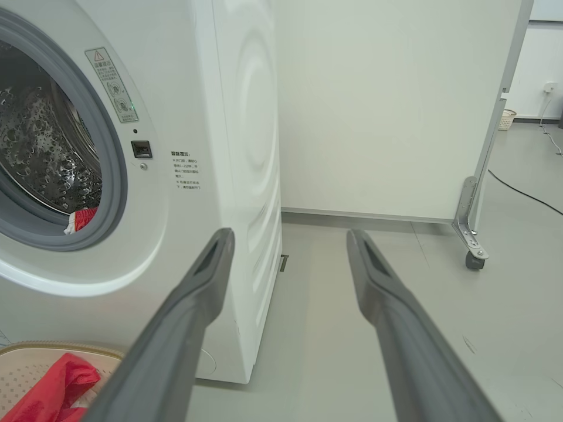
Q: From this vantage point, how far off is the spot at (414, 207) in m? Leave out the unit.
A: 0.939
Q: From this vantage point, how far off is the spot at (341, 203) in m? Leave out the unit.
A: 0.976
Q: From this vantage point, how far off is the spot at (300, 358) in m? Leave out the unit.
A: 0.595
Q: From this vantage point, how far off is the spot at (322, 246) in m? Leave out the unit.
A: 0.982
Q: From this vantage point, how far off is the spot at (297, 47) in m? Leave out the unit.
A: 0.804
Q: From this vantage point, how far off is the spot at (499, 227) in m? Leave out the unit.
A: 1.049
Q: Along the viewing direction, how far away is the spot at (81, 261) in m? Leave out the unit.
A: 0.446
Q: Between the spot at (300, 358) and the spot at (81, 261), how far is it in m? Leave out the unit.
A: 0.457
